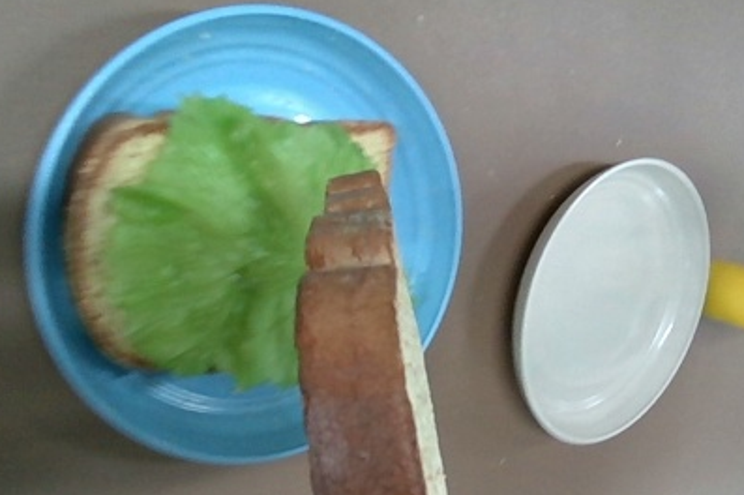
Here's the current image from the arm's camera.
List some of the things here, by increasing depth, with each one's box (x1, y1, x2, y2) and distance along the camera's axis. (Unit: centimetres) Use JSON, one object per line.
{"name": "green lettuce leaf", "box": [103, 98, 373, 388], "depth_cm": 29.1}
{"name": "blue plate", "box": [24, 6, 463, 463], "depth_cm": 32.0}
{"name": "white plate", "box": [513, 159, 710, 444], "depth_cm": 53.1}

